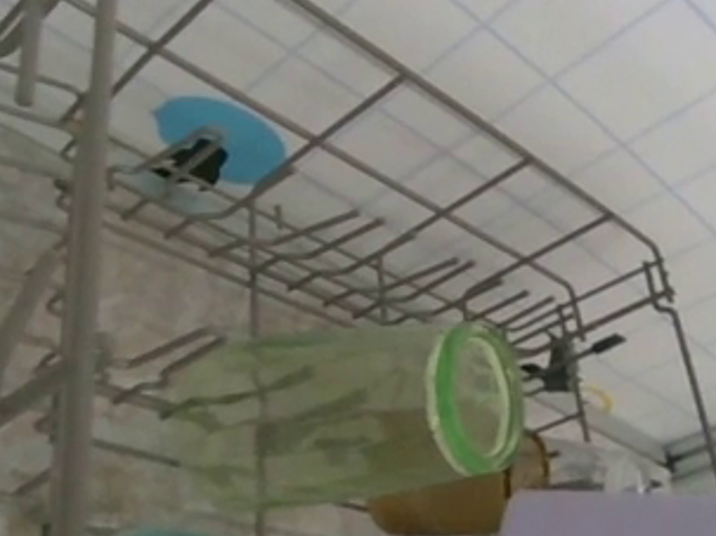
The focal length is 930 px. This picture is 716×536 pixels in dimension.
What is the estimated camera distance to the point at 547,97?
22.26 inches

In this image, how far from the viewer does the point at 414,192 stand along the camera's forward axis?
0.623m

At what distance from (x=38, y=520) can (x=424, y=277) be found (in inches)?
14.43

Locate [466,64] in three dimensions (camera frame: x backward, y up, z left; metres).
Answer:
(-0.541, 0.115, -0.061)

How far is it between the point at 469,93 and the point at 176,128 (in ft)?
0.578

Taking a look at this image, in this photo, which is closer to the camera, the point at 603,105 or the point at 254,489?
the point at 254,489

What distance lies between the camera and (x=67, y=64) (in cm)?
51.0

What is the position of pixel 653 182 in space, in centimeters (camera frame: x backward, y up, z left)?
(-63.4, 5.6, -19.8)

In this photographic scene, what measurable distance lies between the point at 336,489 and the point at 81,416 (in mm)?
234

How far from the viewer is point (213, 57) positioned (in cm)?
52.2

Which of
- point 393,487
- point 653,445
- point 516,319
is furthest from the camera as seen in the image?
point 653,445

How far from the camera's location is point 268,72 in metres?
0.533

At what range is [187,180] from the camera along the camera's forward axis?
1.894 ft

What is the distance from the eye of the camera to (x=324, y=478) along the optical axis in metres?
0.376

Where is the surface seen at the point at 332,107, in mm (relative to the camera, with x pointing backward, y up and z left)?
(-558, 95, 16)

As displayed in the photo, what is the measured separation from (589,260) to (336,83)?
0.262 m

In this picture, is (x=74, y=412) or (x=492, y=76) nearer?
(x=74, y=412)

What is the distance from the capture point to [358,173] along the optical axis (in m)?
0.605

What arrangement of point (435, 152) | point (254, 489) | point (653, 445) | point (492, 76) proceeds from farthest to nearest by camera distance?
point (653, 445), point (435, 152), point (492, 76), point (254, 489)

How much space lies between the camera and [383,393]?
35.9 centimetres

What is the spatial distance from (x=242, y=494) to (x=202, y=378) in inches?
2.21

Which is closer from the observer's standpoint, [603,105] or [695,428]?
[603,105]

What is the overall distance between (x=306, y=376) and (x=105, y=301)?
0.151 m
